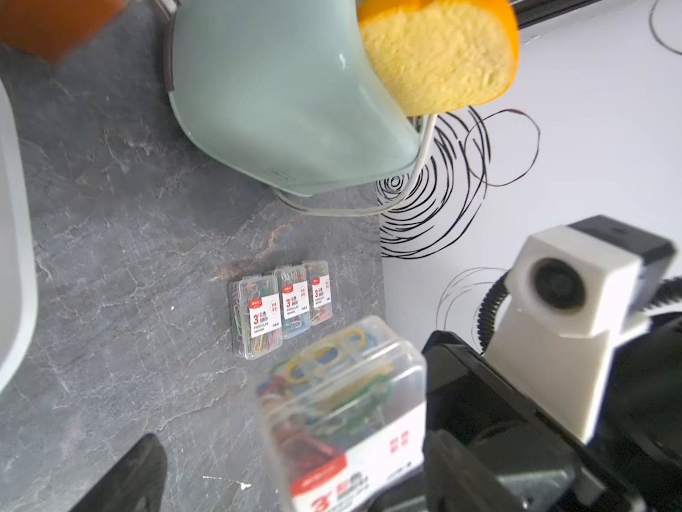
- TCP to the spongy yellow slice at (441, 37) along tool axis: 0.18 meters
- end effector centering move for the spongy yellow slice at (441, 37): 0.09 meters to the right and 0.10 meters up
